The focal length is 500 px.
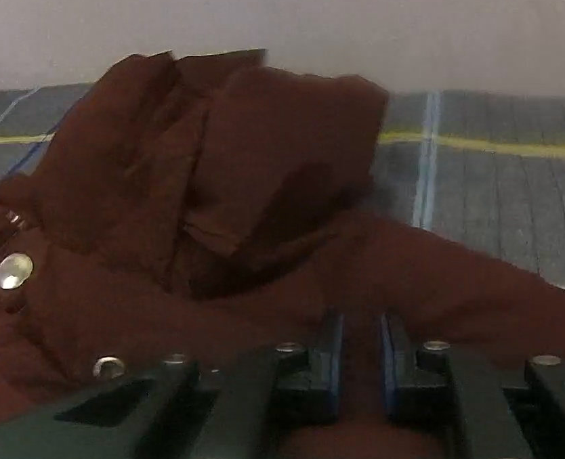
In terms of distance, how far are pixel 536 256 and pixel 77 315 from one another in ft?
0.547

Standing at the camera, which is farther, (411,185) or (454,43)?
(454,43)

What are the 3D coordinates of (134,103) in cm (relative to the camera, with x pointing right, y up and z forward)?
(-6.3, 5.1, 20.2)

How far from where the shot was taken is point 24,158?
345 mm

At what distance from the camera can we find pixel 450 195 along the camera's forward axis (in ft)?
0.728

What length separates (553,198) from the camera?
20.7 centimetres

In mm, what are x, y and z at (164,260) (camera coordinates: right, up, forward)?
(-36, -10, 152)

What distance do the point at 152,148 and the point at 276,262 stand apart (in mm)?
75

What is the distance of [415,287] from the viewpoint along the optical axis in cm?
13.8

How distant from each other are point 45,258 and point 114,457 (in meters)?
0.105

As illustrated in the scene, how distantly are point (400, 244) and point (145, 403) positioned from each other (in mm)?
95

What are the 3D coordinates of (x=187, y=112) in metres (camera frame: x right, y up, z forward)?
(-0.039, 0.047, 0.199)

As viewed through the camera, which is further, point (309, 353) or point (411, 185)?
point (411, 185)

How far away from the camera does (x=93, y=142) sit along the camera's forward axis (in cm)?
19.4

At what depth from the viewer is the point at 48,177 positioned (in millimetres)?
197

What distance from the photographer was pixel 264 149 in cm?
17.1

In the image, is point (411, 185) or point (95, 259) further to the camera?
point (411, 185)

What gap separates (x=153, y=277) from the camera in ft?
0.497

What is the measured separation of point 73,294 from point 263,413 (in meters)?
0.088

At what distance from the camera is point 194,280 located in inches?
5.89

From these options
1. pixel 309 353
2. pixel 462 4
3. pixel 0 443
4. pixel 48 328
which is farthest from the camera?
pixel 462 4

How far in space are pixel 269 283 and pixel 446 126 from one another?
0.569 ft

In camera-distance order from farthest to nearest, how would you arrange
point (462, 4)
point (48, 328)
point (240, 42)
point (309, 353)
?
point (240, 42), point (462, 4), point (48, 328), point (309, 353)
